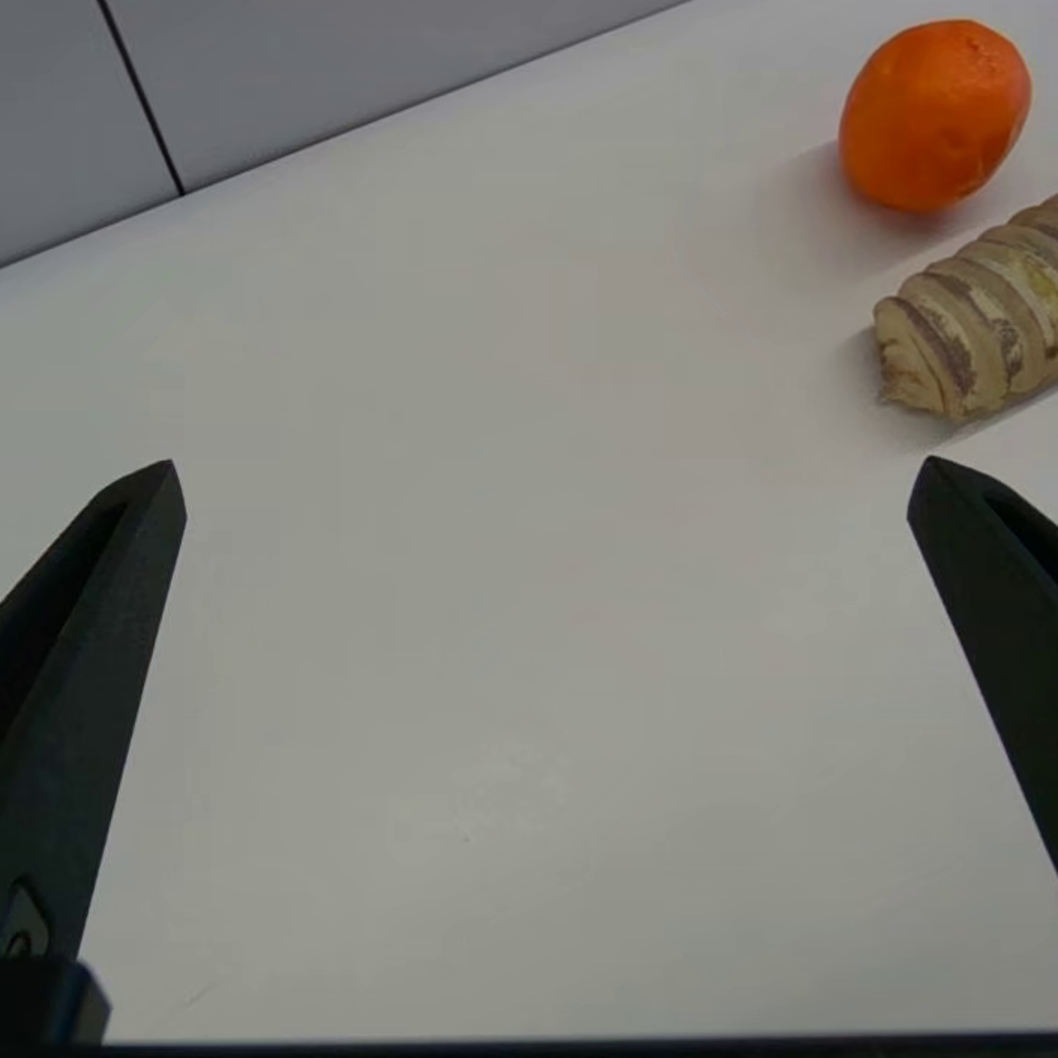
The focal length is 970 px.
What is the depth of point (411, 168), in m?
0.479
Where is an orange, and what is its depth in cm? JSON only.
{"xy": [943, 87], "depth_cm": 39.9}
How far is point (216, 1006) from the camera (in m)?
0.328
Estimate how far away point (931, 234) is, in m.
0.451
